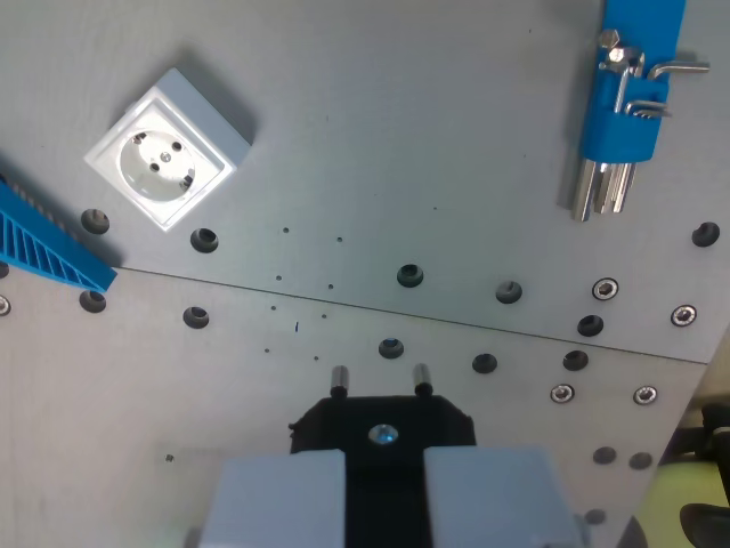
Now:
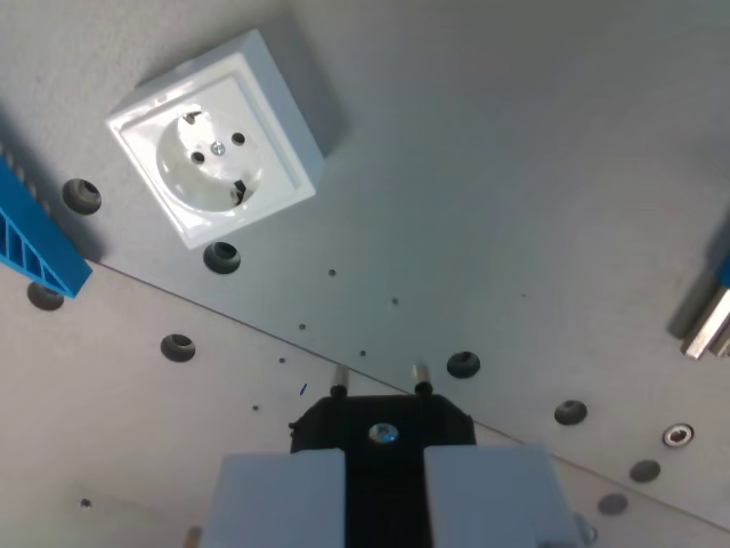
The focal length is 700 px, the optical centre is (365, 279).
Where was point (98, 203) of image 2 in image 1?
[108, 223]
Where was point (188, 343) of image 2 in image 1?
[204, 313]
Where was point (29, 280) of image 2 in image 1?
[76, 290]
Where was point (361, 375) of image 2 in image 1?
[335, 304]
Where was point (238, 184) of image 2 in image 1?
[187, 178]
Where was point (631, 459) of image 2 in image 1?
[575, 319]
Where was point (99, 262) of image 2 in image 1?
[121, 266]
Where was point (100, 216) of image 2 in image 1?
[111, 232]
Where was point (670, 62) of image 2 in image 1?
out of view
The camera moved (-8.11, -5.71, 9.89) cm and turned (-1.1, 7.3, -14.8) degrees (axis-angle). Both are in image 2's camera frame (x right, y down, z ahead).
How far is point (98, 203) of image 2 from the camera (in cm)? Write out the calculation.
In image 1: (108, 223)
Lens distortion: small
Corrected for the turn = (108, 223) rotated by (1.1, -7.3, 14.8) degrees = (28, 127)
Disparity in y = 127 − 203 = -76 px
Pixels from centre = 127 − 279 = -152 px
Depth = (focal length × move down − pixels from centre × move ahead) ÷ disparity = (700 × (-5.71) − (-152) × 9.89) ÷ (-76) = (-3997 − (-1503.28)) ÷ (-76) = -2493.72 ÷ (-76) = 32.8 cm
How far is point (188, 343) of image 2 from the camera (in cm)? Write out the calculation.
In image 1: (204, 313)
Lens distortion: small
Corrected for the turn = (204, 313) rotated by (1.1, -7.3, 14.8) degrees = (106, 245)
Disparity in y = 245 − 343 = -98 px
Pixels from centre = 245 − 279 = -34 px
Depth = (focal length × move down − pixels from centre × move ahead) ÷ disparity = (700 × (-5.71) − (-34) × 9.89) ÷ (-98) = (-3997 − (-336.26)) ÷ (-98) = -3660.74 ÷ (-98) = 37.4 cm
